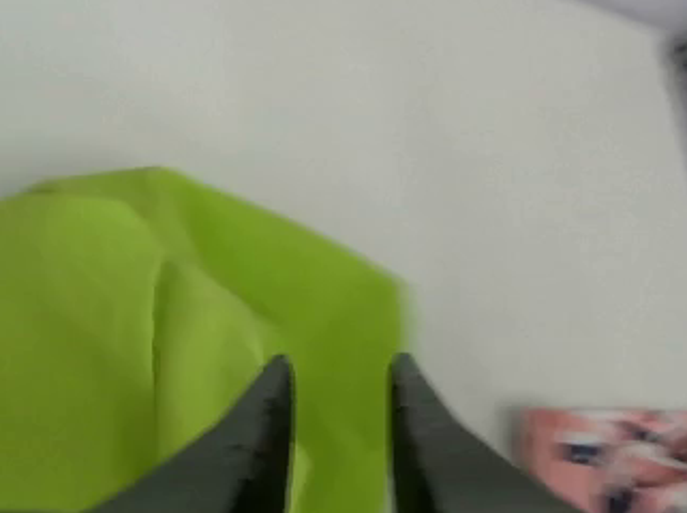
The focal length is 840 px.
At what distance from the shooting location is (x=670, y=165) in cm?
81.3

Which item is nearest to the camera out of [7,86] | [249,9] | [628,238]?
[7,86]

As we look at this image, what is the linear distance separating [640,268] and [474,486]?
0.691m

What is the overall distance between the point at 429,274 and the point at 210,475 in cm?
50.2

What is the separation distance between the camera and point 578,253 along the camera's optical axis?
27.26 inches

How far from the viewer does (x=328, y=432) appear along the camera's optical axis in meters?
0.474

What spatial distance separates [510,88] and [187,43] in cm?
29.6

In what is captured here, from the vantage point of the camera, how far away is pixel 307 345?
1.613 ft

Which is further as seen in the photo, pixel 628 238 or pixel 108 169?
pixel 628 238

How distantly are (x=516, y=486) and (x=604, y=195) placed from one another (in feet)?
2.246

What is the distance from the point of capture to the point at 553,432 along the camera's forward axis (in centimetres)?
57.5

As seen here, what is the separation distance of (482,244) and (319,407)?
214mm

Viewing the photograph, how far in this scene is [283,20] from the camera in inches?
23.13

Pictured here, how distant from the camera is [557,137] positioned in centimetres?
72.4

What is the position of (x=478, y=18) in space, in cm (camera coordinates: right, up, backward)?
(11.4, 20.3, -71.3)

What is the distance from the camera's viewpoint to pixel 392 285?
1.702 ft

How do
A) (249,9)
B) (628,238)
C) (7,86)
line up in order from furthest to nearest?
(628,238), (249,9), (7,86)

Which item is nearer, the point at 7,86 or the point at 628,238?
the point at 7,86

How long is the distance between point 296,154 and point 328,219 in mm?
47

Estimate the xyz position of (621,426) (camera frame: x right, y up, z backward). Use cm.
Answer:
(21.1, -12.9, -63.3)

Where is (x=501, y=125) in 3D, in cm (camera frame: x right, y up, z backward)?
(12.9, 10.8, -68.7)

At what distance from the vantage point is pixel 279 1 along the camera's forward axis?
0.592m
